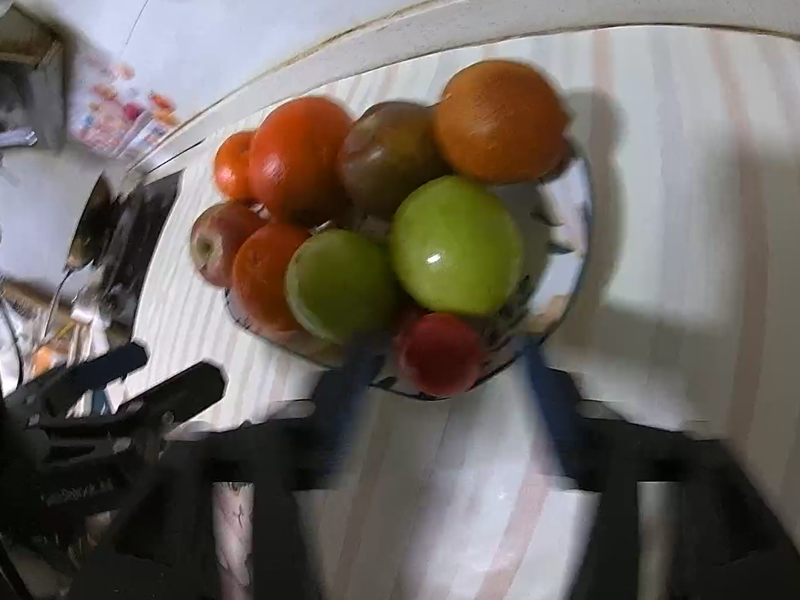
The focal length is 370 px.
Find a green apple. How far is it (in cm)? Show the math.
Pixel: (454, 236)
Opposite edges: (449, 311), (465, 178)
Size in the image = sqrt((465 - 449)^2 + (311 - 178)^2) = 134 px
True size ≈ 5.1 cm
Distance = focal length * true size / size in the image = 370 * 5.1 / 134 = 14.1 cm
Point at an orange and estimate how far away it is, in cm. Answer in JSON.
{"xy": [500, 121], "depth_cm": 12.4}
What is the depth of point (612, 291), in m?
0.147
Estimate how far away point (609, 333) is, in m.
0.141
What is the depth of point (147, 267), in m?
0.465
